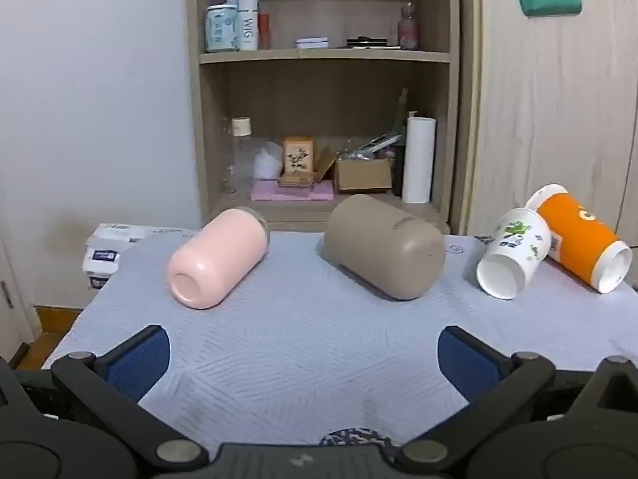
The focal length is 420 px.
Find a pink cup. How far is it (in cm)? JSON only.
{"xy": [214, 261], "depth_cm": 36.0}
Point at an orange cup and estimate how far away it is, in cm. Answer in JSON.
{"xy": [586, 245], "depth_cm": 37.8}
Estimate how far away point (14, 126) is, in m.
1.10
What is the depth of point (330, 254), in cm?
43.6
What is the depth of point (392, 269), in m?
0.36
